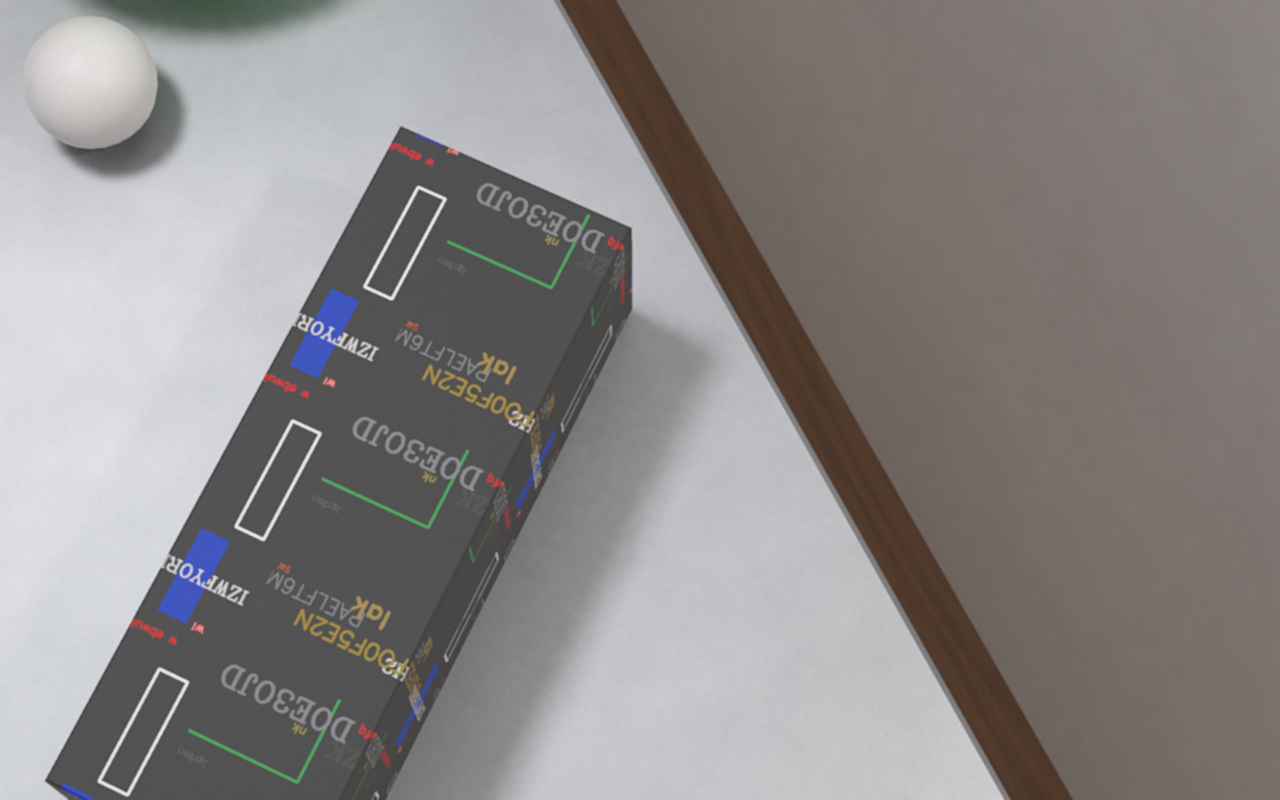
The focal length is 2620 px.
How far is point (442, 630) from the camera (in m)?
0.715
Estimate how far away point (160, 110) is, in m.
0.812
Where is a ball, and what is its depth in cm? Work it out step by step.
Position in the image: (90, 82)
Endpoints: (23, 82), (156, 82)
Size in the image = 156 - 23 = 133 px
Physical size ≈ 3.9 cm
Distance = focal length × physical size / size in the image = 2620 × 3.9 / 133 = 76.8 cm
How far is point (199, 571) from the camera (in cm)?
69.7
